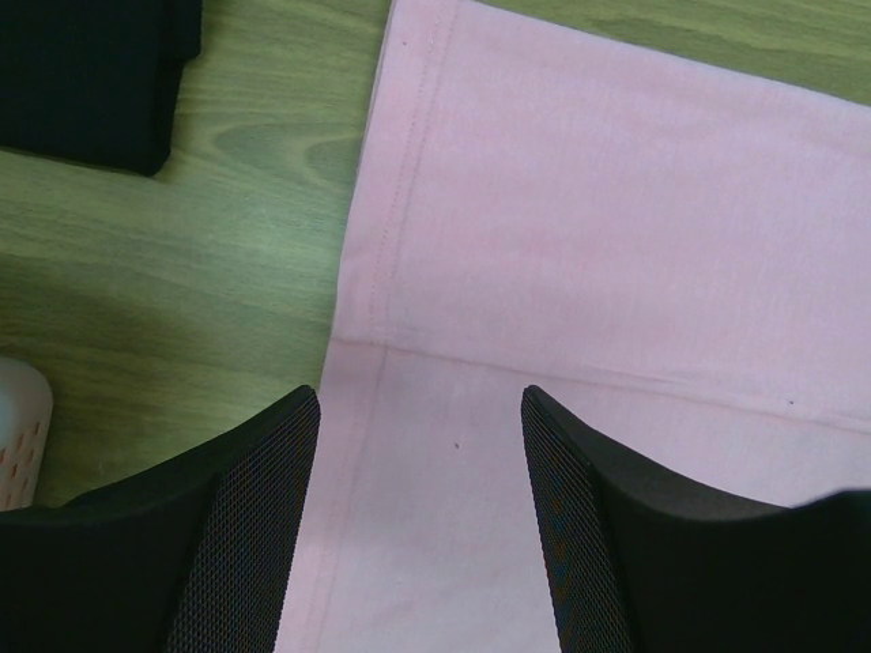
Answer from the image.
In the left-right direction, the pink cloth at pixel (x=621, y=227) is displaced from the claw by 8.2cm right.
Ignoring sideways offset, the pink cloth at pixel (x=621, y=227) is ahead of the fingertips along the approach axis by 9.2cm.
